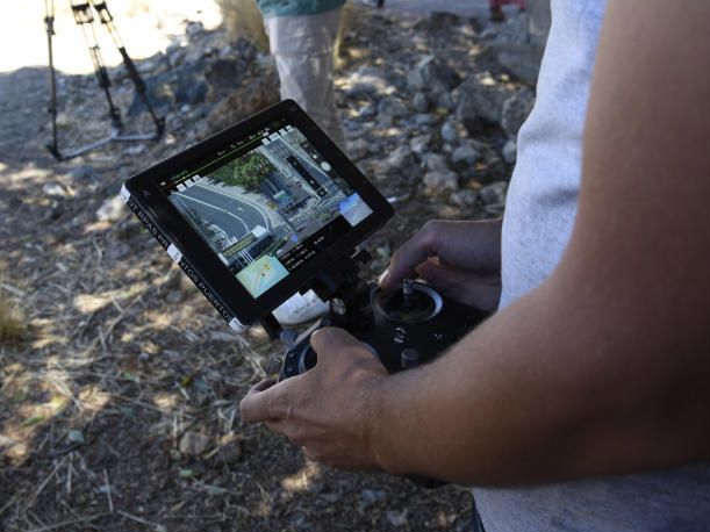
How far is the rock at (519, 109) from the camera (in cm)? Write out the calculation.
Opposite edges: (529, 89), (504, 132)
Real size ≈ 30.3 cm
Size in pixels = √((529 - 504)² + (132 - 89)²) = 50 px
Focal length ≈ 750 px
Distance from the camera = focal length · real size / size in pixels = 750 · 30.3 / 50 = 454.5 cm
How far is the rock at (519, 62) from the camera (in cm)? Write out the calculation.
Opposite edges: (497, 58), (541, 58)
Real size ≈ 32.6 cm
Size in pixels = 541 - 497 = 44 px
Distance from the camera = focal length · real size / size in pixels = 750 · 32.6 / 44 = 555.7 cm
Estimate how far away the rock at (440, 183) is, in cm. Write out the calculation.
Opposite edges: (422, 183), (458, 183)
Real size ≈ 19.4 cm
Size in pixels = 458 - 422 = 36 px
Distance from the camera = focal length · real size / size in pixels = 750 · 19.4 / 36 = 404.2 cm
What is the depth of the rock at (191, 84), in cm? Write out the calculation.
Opposite edges: (190, 68), (190, 105)
Real size ≈ 31.0 cm
Size in pixels = 105 - 68 = 37 px
Distance from the camera = focal length · real size / size in pixels = 750 · 31.0 / 37 = 628.4 cm
